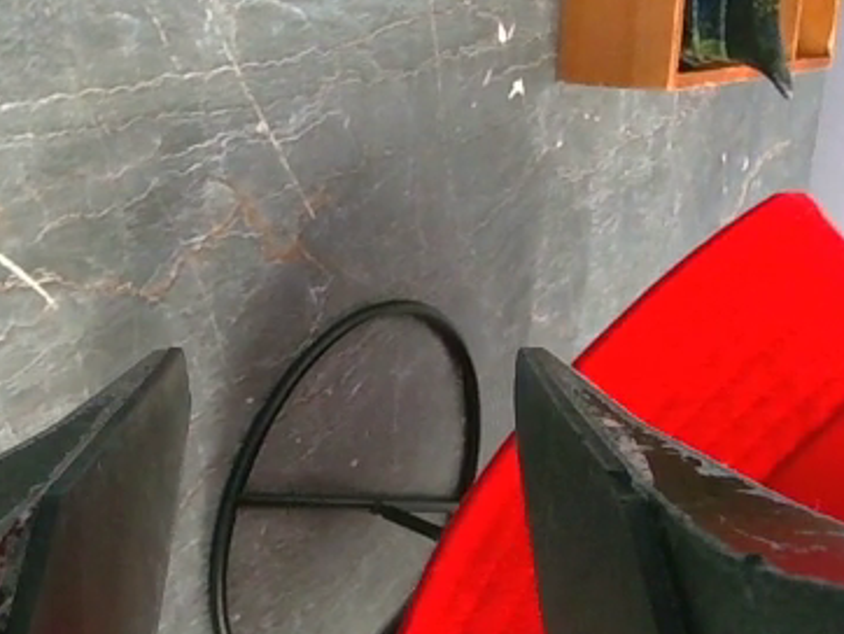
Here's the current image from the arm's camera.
**I want to know how far the red fabric at [775, 355] is from the camera. Round it.**
20 cm

**Compute the lateral displacement of the red fabric at [775, 355] from the center of the fingertips. Round it.**
right 10 cm

